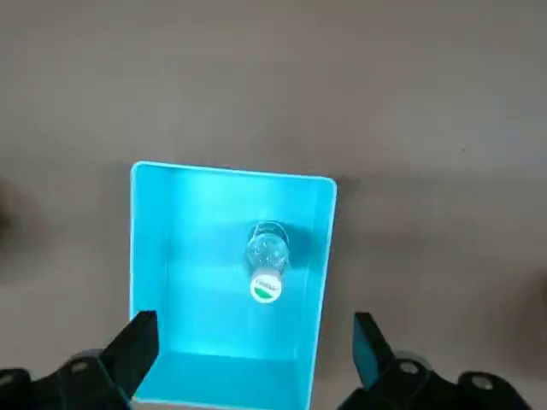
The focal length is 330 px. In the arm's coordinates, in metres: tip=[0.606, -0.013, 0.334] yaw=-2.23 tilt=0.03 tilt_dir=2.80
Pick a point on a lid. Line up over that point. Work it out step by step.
Lid: at (267, 286)
Spot straight below the gripper: (271, 209)
Offset right in the image ≈ 0.000 m
Offset up in the image ≈ -0.048 m
Image right, in the arm's axes = (cos(yaw), sin(yaw)) = (cos(-2.23), sin(-2.23)) = (-0.612, -0.790)
Image up, in the arm's axes = (-sin(yaw), cos(yaw)) = (0.790, -0.612)
Move = offset right × image right + offset up × image up = 0.000 × (-0.612, -0.790) + (-0.048) × (0.790, -0.612) = (-0.038, 0.029) m
New position = tip + move = (0.606, -0.013) + (-0.038, 0.029) = (0.568, 0.016) m
Length of the move = √((-0.038)² + 0.029²) = 0.048 m
Lined up to begin with (within 0.02 m)? 0.048 ≥ 0.02, so no
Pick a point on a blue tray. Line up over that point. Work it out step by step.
Blue tray: at (236, 352)
Spot straight below the gripper: (271, 209)
Offset right in the image ≈ -0.057 m
Offset up in the image ≈ -0.233 m
Image right, in the arm's axes = (cos(yaw), sin(yaw)) = (cos(-2.23), sin(-2.23)) = (-0.612, -0.790)
Image up, in the arm's axes = (-sin(yaw), cos(yaw)) = (0.790, -0.612)
Move = offset right × image right + offset up × image up = -0.057 × (-0.612, -0.790) + (-0.233) × (0.790, -0.612) = (-0.149, 0.188) m
New position = tip + move = (0.606, -0.013) + (-0.149, 0.188) = (0.457, 0.175) m
Length of the move = √((-0.149)² + 0.188²) = 0.240 m
Lined up to begin with (within 0.02 m)? 0.240 ≥ 0.02, so no
